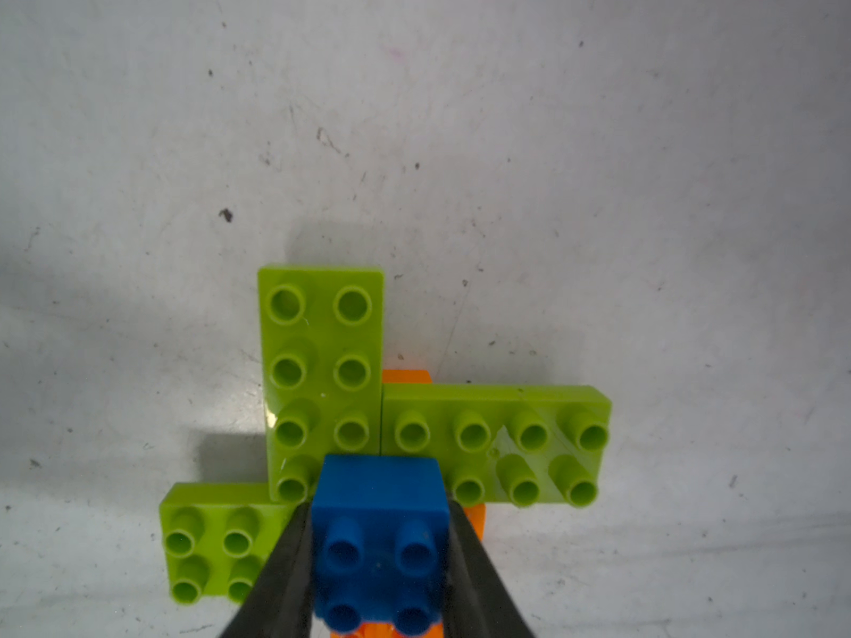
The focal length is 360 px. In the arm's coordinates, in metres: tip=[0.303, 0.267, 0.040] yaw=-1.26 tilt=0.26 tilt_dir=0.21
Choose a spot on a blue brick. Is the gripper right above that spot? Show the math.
Blue brick: at (379, 486)
Going straight down, the gripper lands at: (385, 523)
Offset right in the image ≈ -0.002 m
Offset up in the image ≈ 0.015 m
Image right, in the arm's axes = (cos(yaw), sin(yaw)) = (cos(-1.26), sin(-1.26)) = (0.306, -0.952)
Image up, in the arm's axes = (-sin(yaw), cos(yaw)) = (0.952, 0.306)
Move = offset right · image right + offset up · image up = -0.002 · (0.306, -0.952) + 0.015 · (0.952, 0.306) = (0.014, 0.006) m
Target = tip + move = (0.303, 0.267) + (0.014, 0.006) = (0.317, 0.273) m
Distance to move = √(0.014² + 0.006²) = 0.015 m
Lined up (within 0.02 m)? 0.015 < 0.02, so yes
